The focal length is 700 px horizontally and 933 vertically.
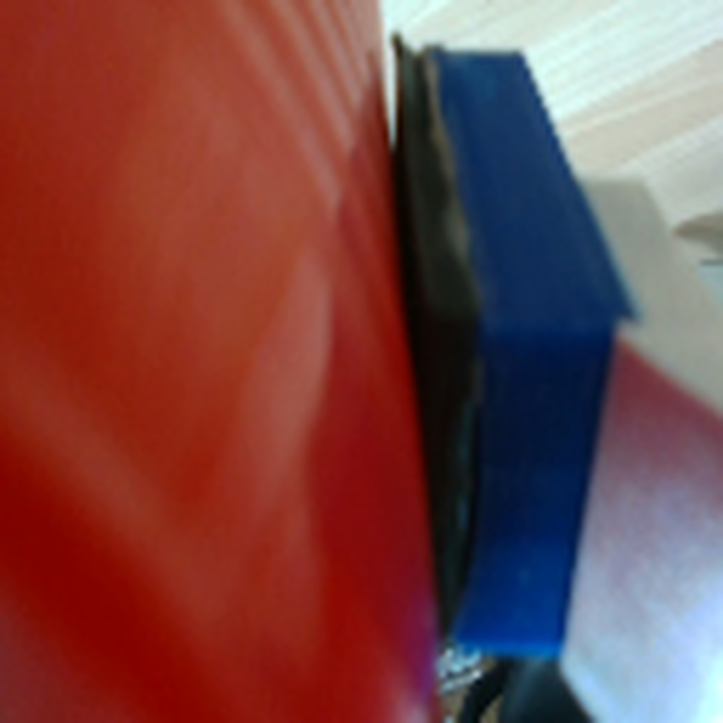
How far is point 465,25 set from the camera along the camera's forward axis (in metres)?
0.335

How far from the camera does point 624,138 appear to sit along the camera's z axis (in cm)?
36.5

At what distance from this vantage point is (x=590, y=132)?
1.194 feet

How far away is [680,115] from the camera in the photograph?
0.358m

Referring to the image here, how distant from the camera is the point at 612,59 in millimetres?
343

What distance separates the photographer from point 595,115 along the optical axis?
359 millimetres

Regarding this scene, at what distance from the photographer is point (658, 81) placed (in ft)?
1.144

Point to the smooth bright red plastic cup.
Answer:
(200, 369)
